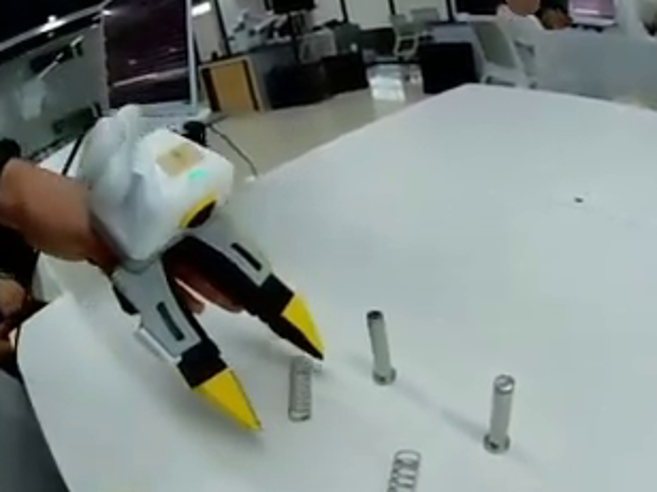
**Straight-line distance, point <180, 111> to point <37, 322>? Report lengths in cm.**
34.9 cm

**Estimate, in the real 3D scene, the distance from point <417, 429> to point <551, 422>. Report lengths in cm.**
9.0 cm

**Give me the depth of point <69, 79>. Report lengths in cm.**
514.9 cm

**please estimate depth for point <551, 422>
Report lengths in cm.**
25.0 cm

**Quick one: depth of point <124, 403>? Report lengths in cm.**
34.3 cm

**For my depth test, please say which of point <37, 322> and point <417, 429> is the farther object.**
point <37, 322>

